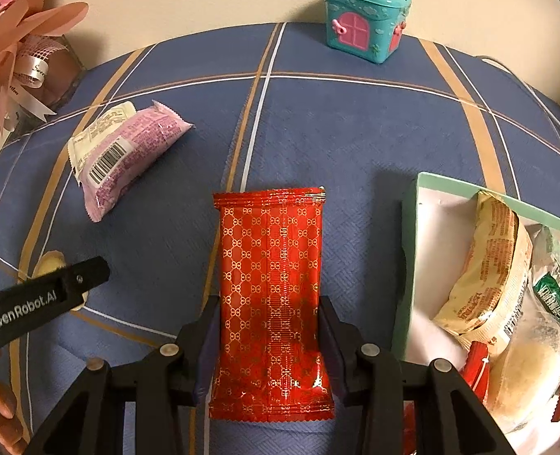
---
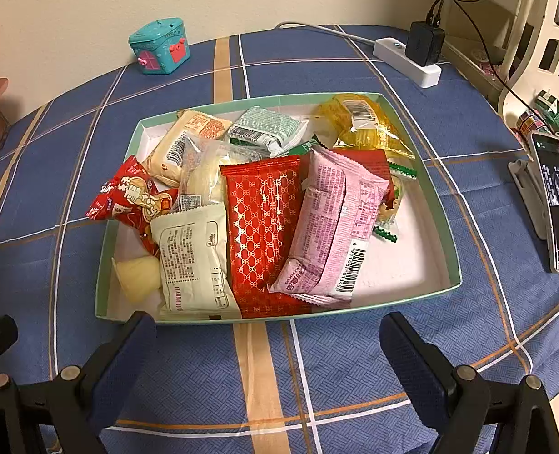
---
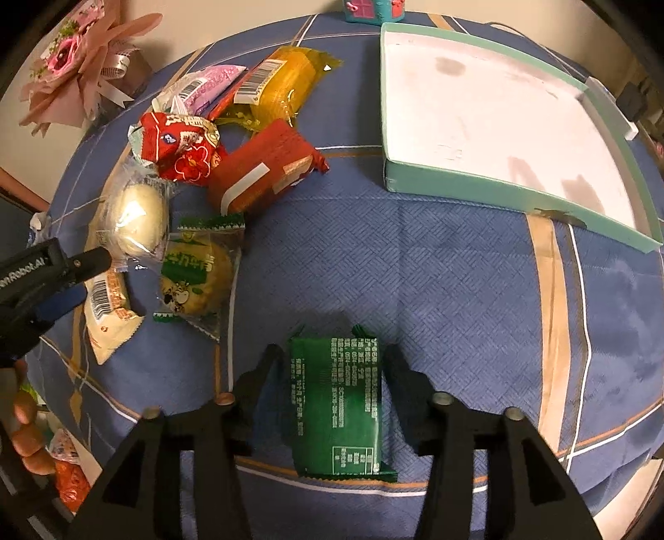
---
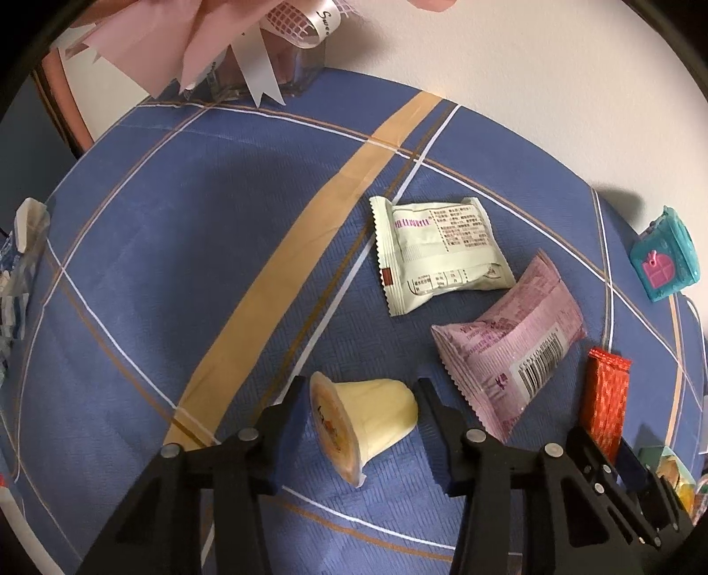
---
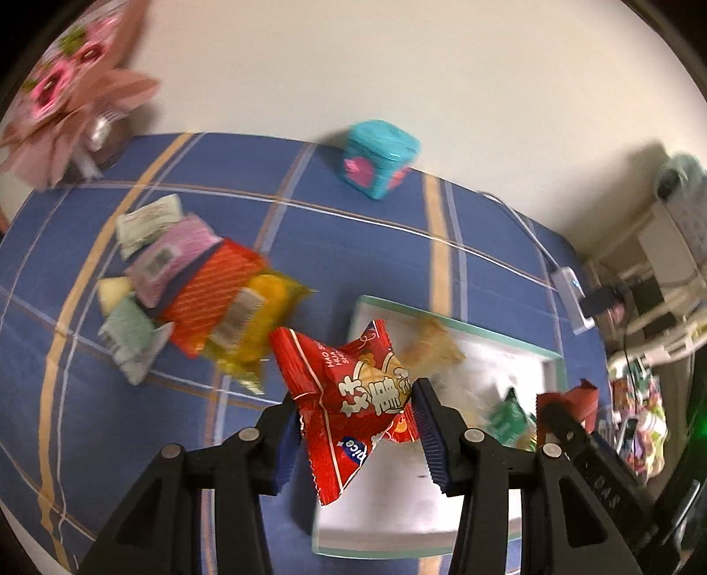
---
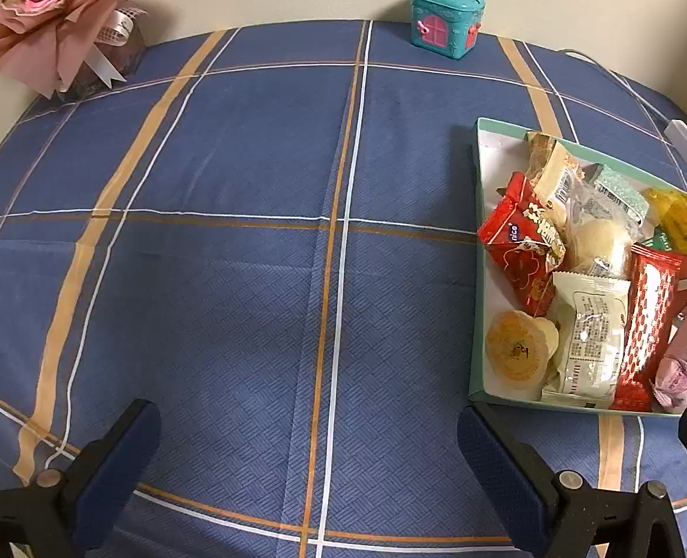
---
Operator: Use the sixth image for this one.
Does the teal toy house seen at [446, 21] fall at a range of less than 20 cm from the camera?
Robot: No
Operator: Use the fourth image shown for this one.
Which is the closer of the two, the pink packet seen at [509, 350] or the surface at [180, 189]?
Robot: pink packet seen at [509, 350]
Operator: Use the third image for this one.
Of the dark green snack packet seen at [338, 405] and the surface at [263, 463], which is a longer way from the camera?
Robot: surface at [263, 463]
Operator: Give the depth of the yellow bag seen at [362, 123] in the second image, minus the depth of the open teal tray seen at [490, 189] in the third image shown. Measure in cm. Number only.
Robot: 10.4
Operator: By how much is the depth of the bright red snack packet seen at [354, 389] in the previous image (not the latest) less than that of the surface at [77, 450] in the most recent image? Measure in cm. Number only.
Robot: 8.2
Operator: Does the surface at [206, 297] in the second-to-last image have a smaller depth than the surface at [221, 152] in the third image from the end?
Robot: No
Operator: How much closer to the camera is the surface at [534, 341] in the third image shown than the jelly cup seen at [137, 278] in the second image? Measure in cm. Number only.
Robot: 8.3
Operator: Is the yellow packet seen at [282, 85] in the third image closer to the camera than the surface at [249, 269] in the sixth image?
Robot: Yes
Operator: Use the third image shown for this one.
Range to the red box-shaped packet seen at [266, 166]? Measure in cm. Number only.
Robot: 13.6
